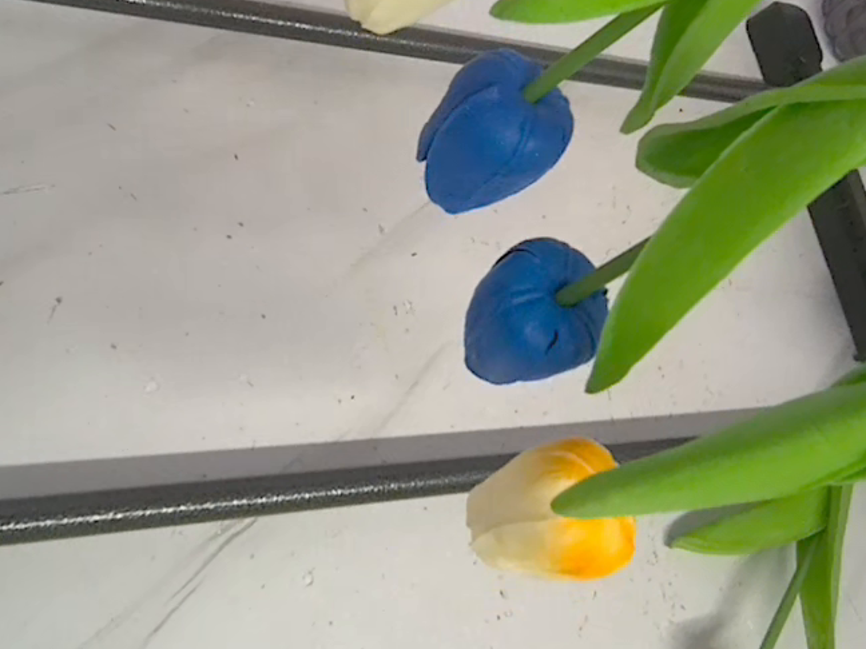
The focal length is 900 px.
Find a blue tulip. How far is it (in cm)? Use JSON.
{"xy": [509, 150], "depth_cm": 24.3}
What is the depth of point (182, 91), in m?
0.369
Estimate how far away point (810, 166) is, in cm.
17.6
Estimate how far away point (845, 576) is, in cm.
43.5
